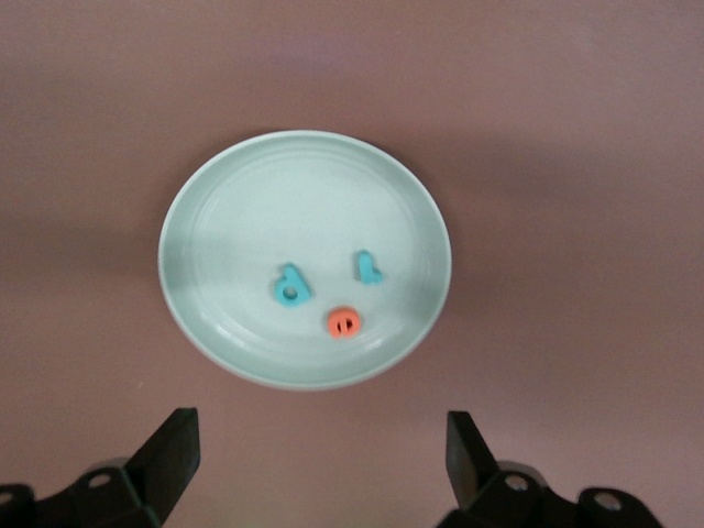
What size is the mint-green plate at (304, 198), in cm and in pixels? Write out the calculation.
True span ≈ 19.7 cm
Edges: (158, 260), (450, 260)
Span in the image = 450 - 158 = 292 px
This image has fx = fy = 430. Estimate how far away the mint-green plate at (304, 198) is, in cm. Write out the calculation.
Depth = focal length * true span / span in the image = 430 * 19.7 / 292 = 29.0 cm
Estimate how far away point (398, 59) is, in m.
0.259
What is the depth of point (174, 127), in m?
0.269
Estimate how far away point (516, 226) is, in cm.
31.4
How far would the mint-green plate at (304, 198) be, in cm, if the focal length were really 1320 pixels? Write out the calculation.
Depth = focal length * true span / span in the image = 1320 * 19.7 / 292 = 89.1 cm
